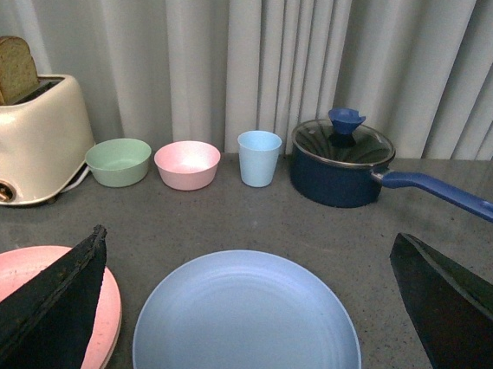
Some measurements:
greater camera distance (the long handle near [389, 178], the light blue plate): The long handle
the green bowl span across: 0.108 m
